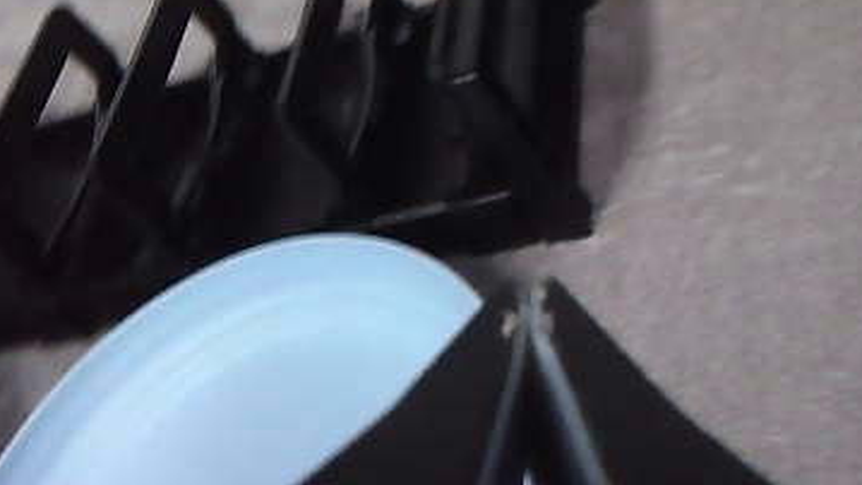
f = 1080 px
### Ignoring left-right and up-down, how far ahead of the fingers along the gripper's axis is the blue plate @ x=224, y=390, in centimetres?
19.3 centimetres or so.

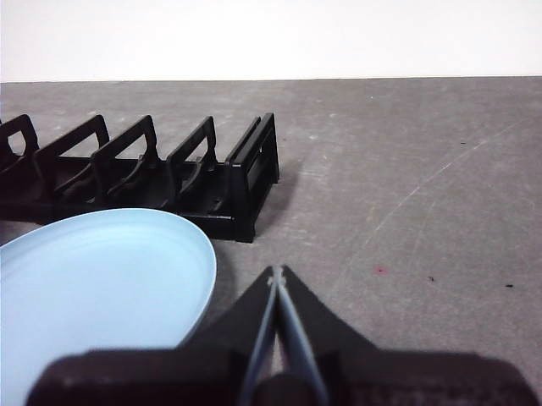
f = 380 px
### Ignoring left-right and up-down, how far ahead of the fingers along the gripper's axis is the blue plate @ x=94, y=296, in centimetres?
15.1 centimetres or so.

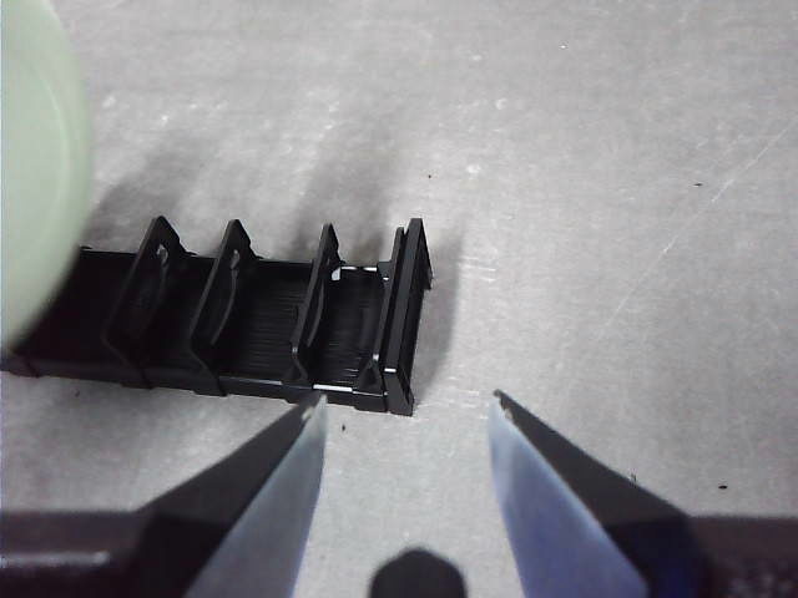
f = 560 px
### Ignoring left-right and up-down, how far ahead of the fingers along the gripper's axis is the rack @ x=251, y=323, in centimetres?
29.8 centimetres or so.

